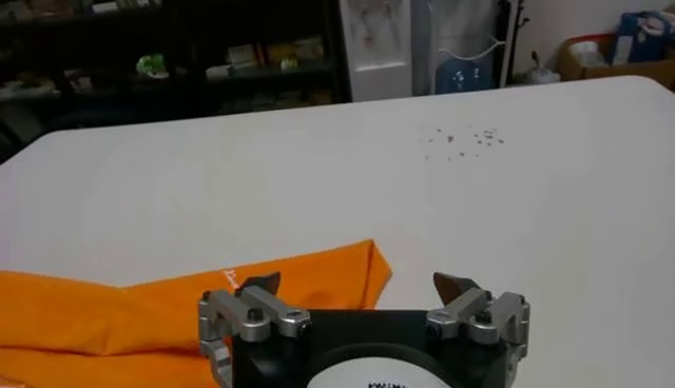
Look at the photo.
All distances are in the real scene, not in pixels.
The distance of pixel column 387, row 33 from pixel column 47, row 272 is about 151 centimeters.
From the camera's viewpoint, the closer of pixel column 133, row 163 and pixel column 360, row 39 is pixel column 133, row 163.
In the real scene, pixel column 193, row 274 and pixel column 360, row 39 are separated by 145 centimeters, point to point.
